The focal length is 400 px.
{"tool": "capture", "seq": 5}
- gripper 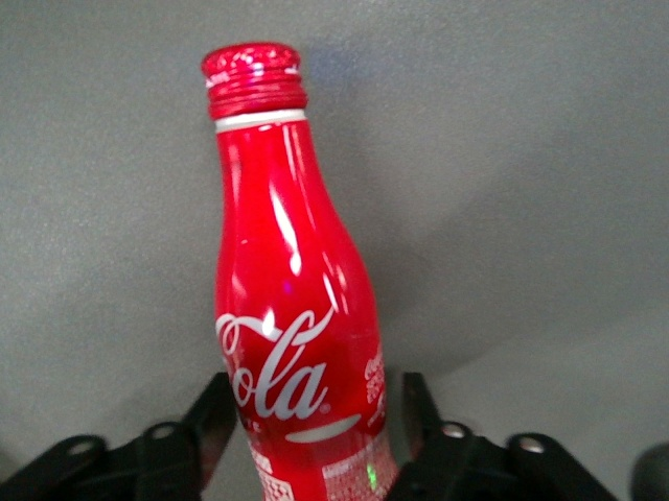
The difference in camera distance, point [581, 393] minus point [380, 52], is 4.0 centimeters.
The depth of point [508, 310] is 16.2 centimeters.
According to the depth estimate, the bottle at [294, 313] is 11.2 centimeters from the camera.
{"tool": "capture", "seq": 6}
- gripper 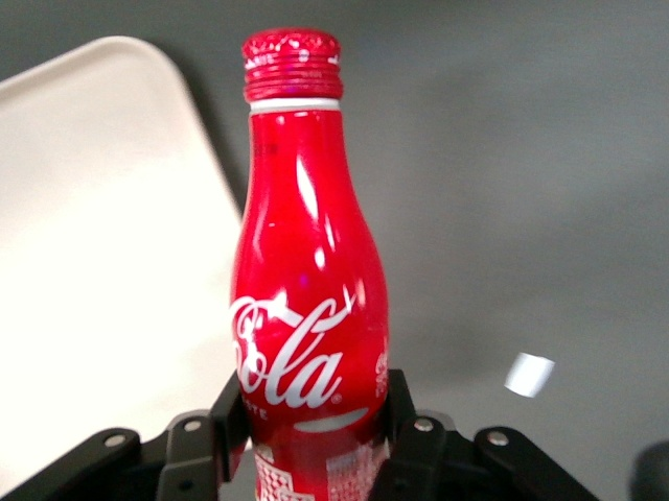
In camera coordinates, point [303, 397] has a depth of 12.2 centimeters.
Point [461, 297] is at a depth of 24.9 centimeters.
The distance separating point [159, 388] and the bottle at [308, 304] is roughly 20.7 centimeters.
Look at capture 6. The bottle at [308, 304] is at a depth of 11.7 centimeters.
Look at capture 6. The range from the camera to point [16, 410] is 28.4 centimeters.
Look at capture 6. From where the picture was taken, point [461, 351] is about 25.7 centimeters away.
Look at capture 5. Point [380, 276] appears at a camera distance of 15.4 centimeters.
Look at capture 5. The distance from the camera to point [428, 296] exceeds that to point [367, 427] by 3.1 centimeters.
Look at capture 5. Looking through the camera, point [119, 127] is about 13.4 centimeters away.
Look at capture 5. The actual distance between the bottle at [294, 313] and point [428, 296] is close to 6.6 centimeters.
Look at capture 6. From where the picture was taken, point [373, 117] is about 22.8 centimeters away.
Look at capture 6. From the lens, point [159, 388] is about 27.1 centimeters away.
